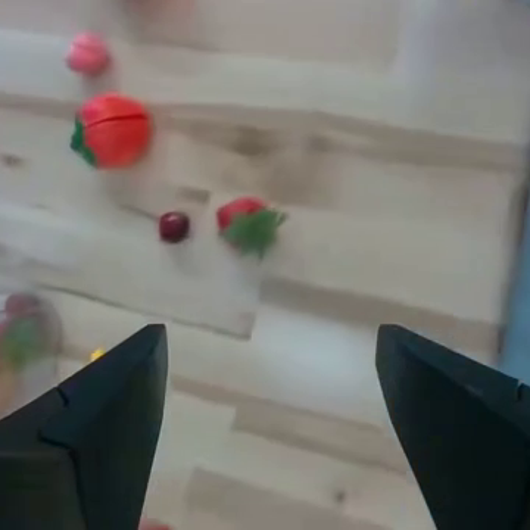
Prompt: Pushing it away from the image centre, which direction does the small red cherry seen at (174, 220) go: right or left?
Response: left

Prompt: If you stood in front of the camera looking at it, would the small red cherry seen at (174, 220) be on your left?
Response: no

